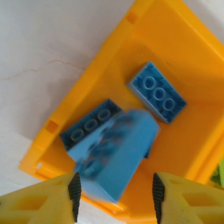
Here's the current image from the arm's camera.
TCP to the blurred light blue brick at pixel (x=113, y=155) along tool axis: 2.5 cm
